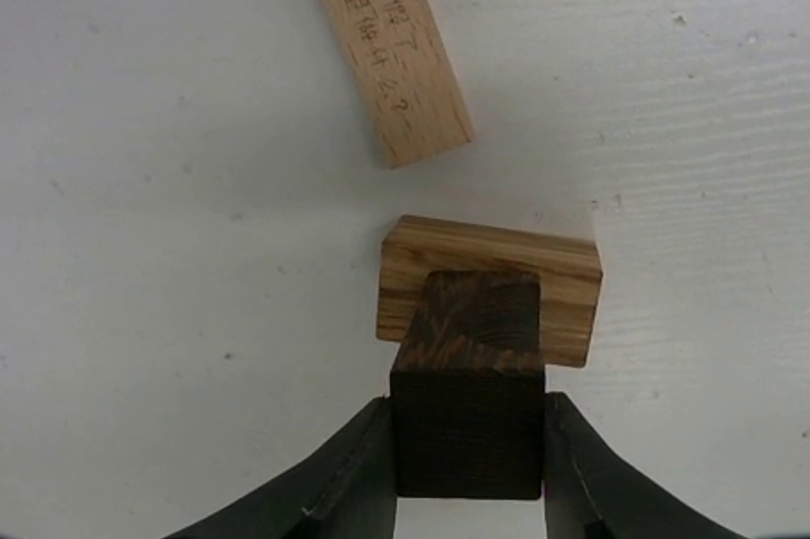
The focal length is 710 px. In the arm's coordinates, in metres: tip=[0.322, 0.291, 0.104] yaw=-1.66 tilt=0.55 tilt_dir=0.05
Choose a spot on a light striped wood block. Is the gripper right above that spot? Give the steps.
Light striped wood block: at (577, 281)
Where the gripper would land: (472, 409)
Error right in the image ≈ 0.023 m
Error up in the image ≈ 0.015 m
Image right, in the arm's axes = (cos(yaw), sin(yaw)) = (cos(-1.66), sin(-1.66)) = (-0.089, -0.996)
Image up, in the arm's axes = (-sin(yaw), cos(yaw)) = (0.996, -0.089)
Move = error right · image right + error up · image up = 0.023 · (-0.089, -0.996) + 0.015 · (0.996, -0.089) = (0.013, -0.024) m
New position = tip + move = (0.322, 0.291) + (0.013, -0.024) = (0.335, 0.267) m
Length of the move = √(0.013² + (-0.024)²) = 0.027 m
Lined up (within 0.02 m)? 0.027 ≥ 0.02, so no
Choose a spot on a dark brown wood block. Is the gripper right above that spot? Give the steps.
Dark brown wood block: at (467, 395)
Where the gripper would land: (472, 409)
Error right in the image ≈ 0.000 m
Error up in the image ≈ 0.008 m
Image right, in the arm's axes = (cos(yaw), sin(yaw)) = (cos(-1.66), sin(-1.66)) = (-0.089, -0.996)
Image up, in the arm's axes = (-sin(yaw), cos(yaw)) = (0.996, -0.089)
Move = error right · image right + error up · image up = 0.000 · (-0.089, -0.996) + 0.008 · (0.996, -0.089) = (0.008, -0.001) m
New position = tip + move = (0.322, 0.291) + (0.008, -0.001) = (0.330, 0.290) m
Length of the move = √(0.008² + (-0.001)²) = 0.008 m
Lined up (within 0.02 m)? 0.008 < 0.02, so yes
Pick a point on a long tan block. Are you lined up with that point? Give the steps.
Long tan block: at (378, 22)
Where the gripper would land: (472, 409)
Error right in the image ≈ -0.029 m
Error up in the image ≈ 0.081 m
Image right, in the arm's axes = (cos(yaw), sin(yaw)) = (cos(-1.66), sin(-1.66)) = (-0.089, -0.996)
Image up, in the arm's axes = (-sin(yaw), cos(yaw)) = (0.996, -0.089)
Move = error right · image right + error up · image up = -0.029 · (-0.089, -0.996) + 0.081 · (0.996, -0.089) = (0.083, 0.022) m
New position = tip + move = (0.322, 0.291) + (0.083, 0.022) = (0.405, 0.313) m
Length of the move = √(0.083² + 0.022²) = 0.086 m
Lined up (within 0.02 m)? 0.086 ≥ 0.02, so no
